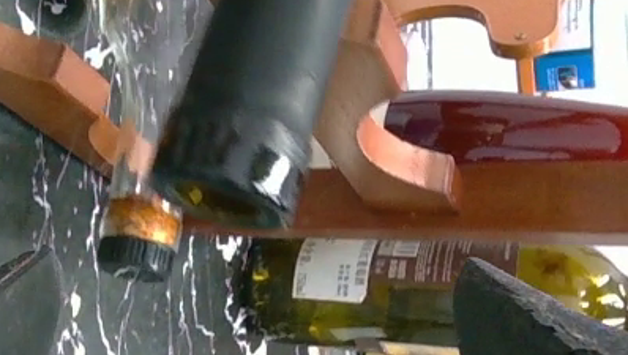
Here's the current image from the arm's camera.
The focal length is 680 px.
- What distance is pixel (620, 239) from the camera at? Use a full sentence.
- Pixel (620, 239) has a depth from the camera of 25.8 centimeters.
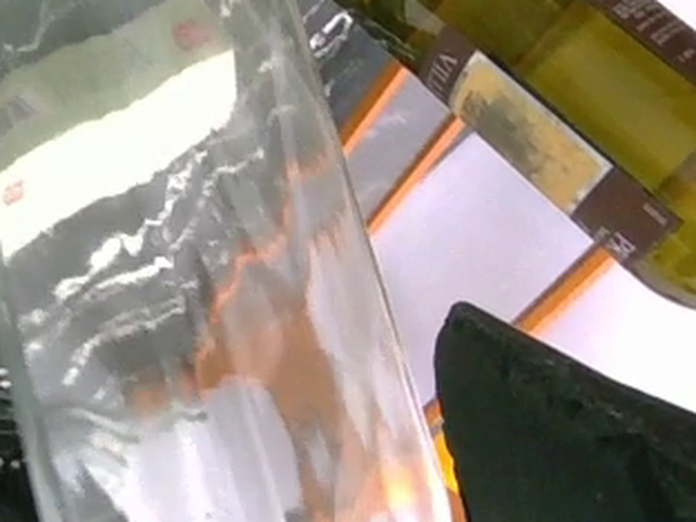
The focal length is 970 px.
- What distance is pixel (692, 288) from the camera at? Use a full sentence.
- Pixel (692, 288) has a depth from the camera of 34.4 centimeters.
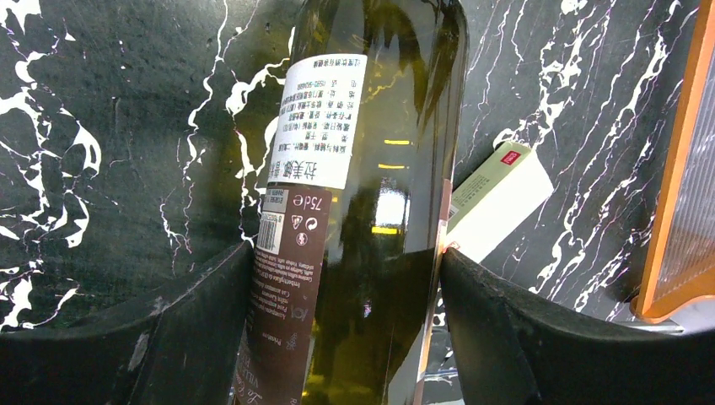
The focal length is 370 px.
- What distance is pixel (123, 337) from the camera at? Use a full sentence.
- Pixel (123, 337) has a depth from the camera of 6.1 centimeters.
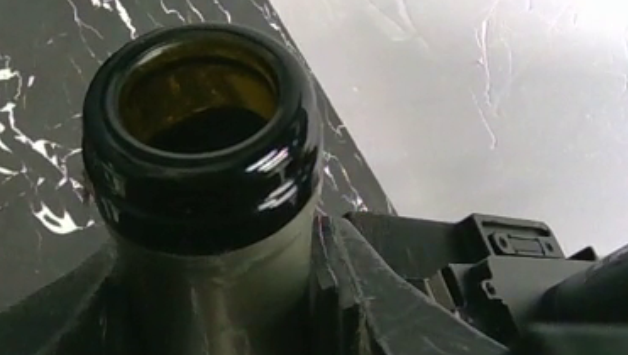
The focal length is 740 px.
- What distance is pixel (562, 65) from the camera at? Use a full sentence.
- Pixel (562, 65) has a depth from the camera of 63.0 centimeters.
